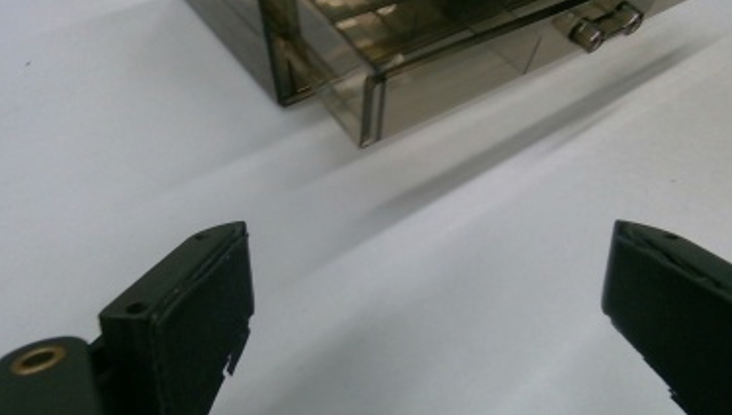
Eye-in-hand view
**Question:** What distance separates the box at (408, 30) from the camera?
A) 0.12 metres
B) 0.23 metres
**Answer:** B)

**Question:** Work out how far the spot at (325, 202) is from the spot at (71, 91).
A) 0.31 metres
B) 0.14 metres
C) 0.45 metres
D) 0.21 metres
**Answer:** B)

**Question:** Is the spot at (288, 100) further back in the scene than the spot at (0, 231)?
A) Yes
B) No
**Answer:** A)

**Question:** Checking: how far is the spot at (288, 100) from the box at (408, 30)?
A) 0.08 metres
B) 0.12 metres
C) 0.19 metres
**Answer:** A)

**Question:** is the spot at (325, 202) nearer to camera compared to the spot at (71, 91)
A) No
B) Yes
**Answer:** B)

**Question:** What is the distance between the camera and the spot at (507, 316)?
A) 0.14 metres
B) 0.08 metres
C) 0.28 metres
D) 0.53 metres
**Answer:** A)

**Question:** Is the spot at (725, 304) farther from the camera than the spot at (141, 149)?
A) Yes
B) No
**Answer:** B)

